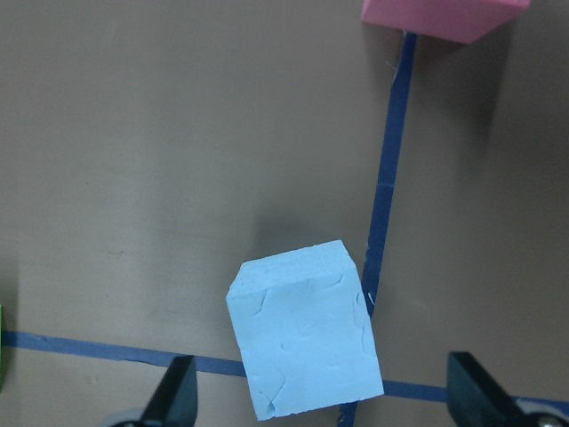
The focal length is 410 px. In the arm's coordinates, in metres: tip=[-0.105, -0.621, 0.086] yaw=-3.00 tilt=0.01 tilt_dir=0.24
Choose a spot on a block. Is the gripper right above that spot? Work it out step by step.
Block: at (300, 322)
Going straight down, the gripper lands at: (315, 338)
Gap right in the picture ≈ -0.007 m
Gap up in the picture ≈ 0.008 m
Picture right, in the arm's axes = (cos(yaw), sin(yaw)) = (cos(-3.00), sin(-3.00)) = (-0.990, -0.141)
Picture up, in the arm's axes = (-sin(yaw), cos(yaw)) = (0.141, -0.990)
Move = gap right × picture right + gap up × picture up = -0.007 × (-0.990, -0.141) + 0.008 × (0.141, -0.990) = (0.008, -0.007) m
Goal = tip + move = (-0.105, -0.621) + (0.008, -0.007) = (-0.097, -0.628) m
Distance to move = √(0.008² + (-0.007)²) = 0.011 m
Lined up (within 0.02 m)? 0.011 < 0.02, so yes
